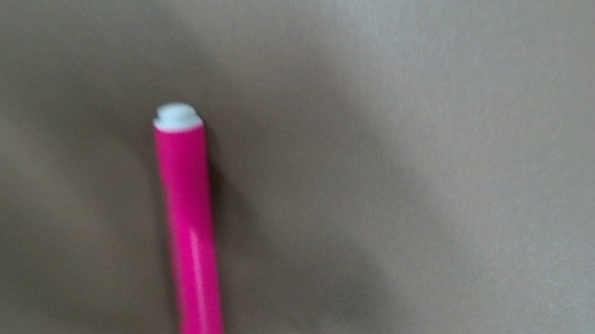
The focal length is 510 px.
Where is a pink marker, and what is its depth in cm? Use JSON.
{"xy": [180, 131], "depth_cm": 16.5}
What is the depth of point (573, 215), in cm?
17.8
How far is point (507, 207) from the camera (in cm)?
17.8
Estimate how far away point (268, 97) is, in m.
0.169
